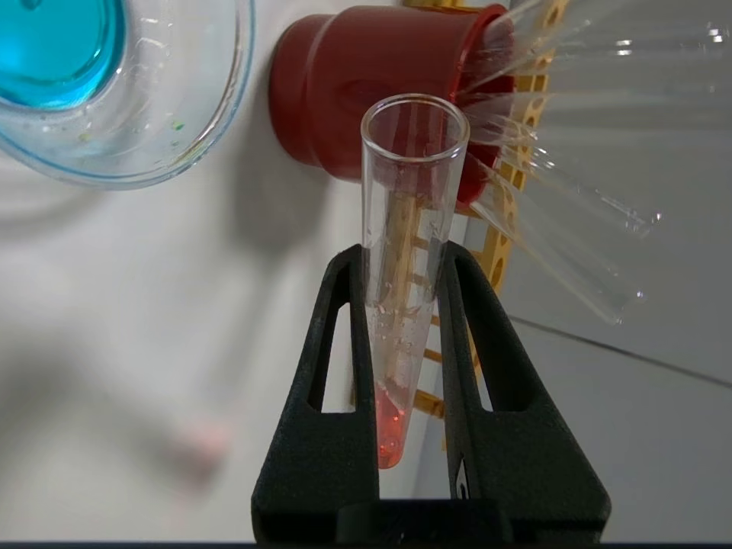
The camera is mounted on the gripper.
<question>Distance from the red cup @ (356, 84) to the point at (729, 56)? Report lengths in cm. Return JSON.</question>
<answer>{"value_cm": 37.7}</answer>
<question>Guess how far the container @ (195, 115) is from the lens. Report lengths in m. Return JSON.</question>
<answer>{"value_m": 0.156}</answer>
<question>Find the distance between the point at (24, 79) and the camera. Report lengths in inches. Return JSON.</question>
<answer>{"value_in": 5.3}</answer>
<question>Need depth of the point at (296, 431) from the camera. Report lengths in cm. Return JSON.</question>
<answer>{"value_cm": 9.0}</answer>
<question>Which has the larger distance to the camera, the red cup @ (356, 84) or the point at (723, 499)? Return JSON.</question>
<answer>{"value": "point at (723, 499)"}</answer>
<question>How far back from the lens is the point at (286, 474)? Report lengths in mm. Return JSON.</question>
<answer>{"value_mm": 83}</answer>
